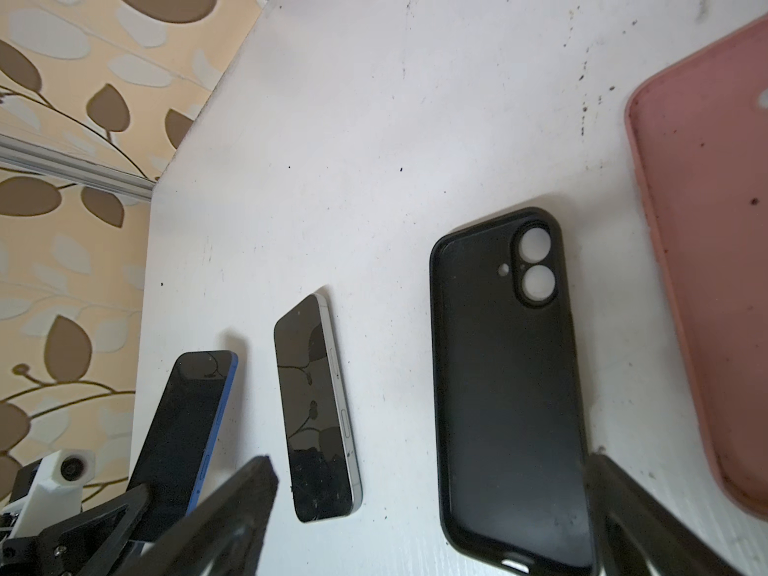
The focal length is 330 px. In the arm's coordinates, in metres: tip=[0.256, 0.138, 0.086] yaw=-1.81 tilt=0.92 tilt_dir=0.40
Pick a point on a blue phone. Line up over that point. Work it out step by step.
Blue phone: pixel (173, 461)
Spot straight below the gripper: (524, 435)
Error right in the picture: about -0.307 m
Error up in the picture: about -0.047 m
Picture right, in the arm's axes = (cos(yaw), sin(yaw)) = (cos(-1.81), sin(-1.81)) = (-0.237, -0.972)
Picture up, in the arm's axes = (-sin(yaw), cos(yaw)) = (0.972, -0.237)
Move = error right * picture right + error up * picture up = -0.307 * (-0.237, -0.972) + (-0.047) * (0.972, -0.237) = (0.027, 0.310) m
Target = tip + move = (0.256, 0.138) + (0.027, 0.310) = (0.283, 0.448) m
Length of the move = sqrt(0.027^2 + 0.310^2) = 0.311 m
Lined up to begin with (within 0.02 m)? 0.311 >= 0.02, so no
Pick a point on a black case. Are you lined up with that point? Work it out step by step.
Black case: pixel (507, 391)
Spot straight below the gripper: (524, 435)
Error right in the picture: about -0.007 m
Error up in the picture: about 0.018 m
Picture right, in the arm's axes = (cos(yaw), sin(yaw)) = (cos(-1.81), sin(-1.81)) = (-0.237, -0.972)
Picture up, in the arm's axes = (-sin(yaw), cos(yaw)) = (0.972, -0.237)
Move = error right * picture right + error up * picture up = -0.007 * (-0.237, -0.972) + 0.018 * (0.972, -0.237) = (0.019, 0.003) m
Target = tip + move = (0.256, 0.138) + (0.019, 0.003) = (0.275, 0.141) m
Length of the move = sqrt(0.019^2 + 0.003^2) = 0.019 m
Lined up (within 0.02 m)? 0.019 < 0.02, so yes
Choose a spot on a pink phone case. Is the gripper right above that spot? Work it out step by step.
Pink phone case: pixel (766, 185)
Spot straight below the gripper: (524, 435)
Error right in the picture: about 0.094 m
Error up in the picture: about 0.085 m
Picture right, in the arm's axes = (cos(yaw), sin(yaw)) = (cos(-1.81), sin(-1.81)) = (-0.237, -0.972)
Picture up, in the arm's axes = (-sin(yaw), cos(yaw)) = (0.972, -0.237)
Move = error right * picture right + error up * picture up = 0.094 * (-0.237, -0.972) + 0.085 * (0.972, -0.237) = (0.060, -0.112) m
Target = tip + move = (0.256, 0.138) + (0.060, -0.112) = (0.316, 0.026) m
Length of the move = sqrt(0.060^2 + (-0.112)^2) = 0.127 m
Lined up (within 0.02 m)? 0.127 >= 0.02, so no
